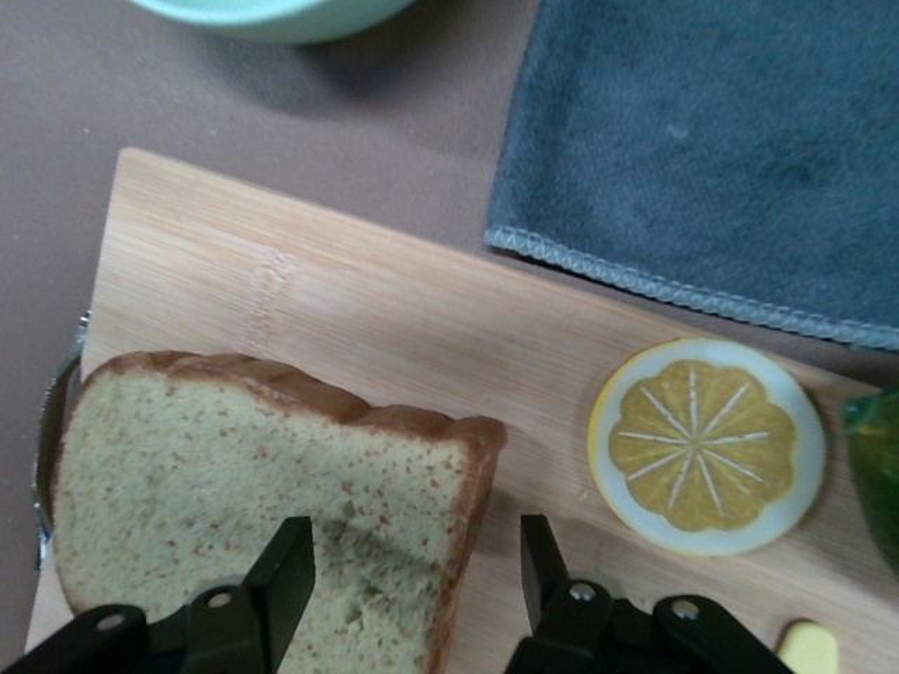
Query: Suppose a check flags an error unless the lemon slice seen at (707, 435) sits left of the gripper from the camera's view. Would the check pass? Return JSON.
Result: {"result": "no"}
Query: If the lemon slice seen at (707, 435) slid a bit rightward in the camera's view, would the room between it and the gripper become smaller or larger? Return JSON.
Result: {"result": "larger"}
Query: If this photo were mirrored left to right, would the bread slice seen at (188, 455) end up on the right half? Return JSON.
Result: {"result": "yes"}
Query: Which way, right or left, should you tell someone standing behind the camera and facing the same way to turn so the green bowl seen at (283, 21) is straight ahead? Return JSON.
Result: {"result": "left"}
